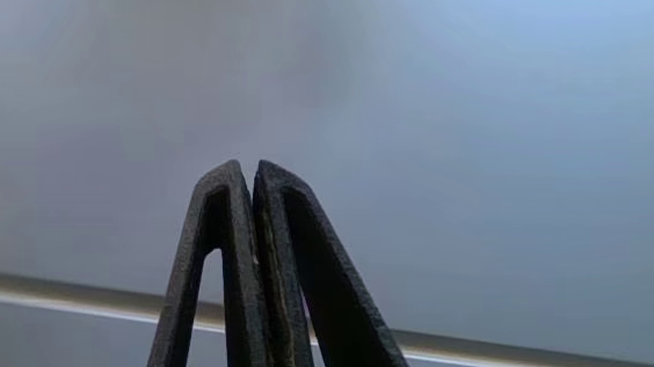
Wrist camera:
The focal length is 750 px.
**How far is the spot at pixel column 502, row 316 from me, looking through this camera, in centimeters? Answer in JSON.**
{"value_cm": 40.8}

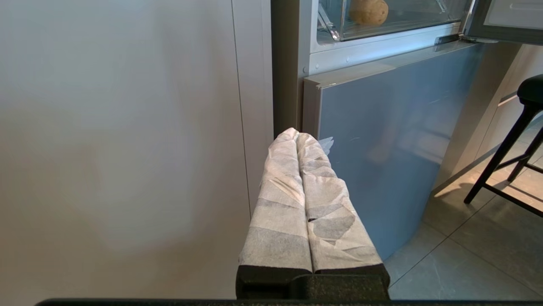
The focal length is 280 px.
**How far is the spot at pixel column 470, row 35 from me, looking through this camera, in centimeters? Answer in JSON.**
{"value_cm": 71.3}

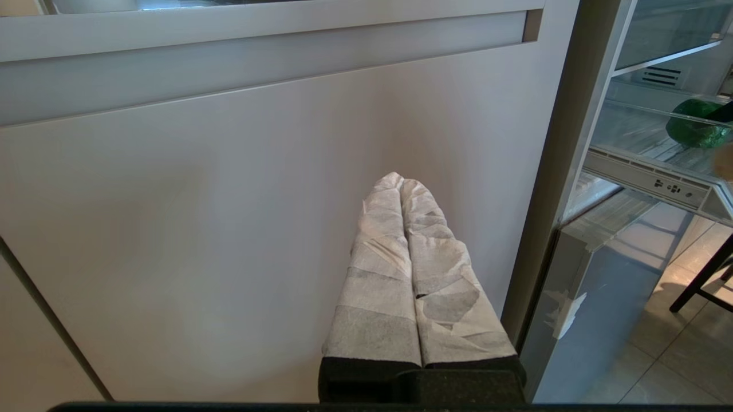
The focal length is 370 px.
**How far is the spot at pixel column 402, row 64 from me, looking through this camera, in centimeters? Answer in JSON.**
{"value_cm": 30.5}

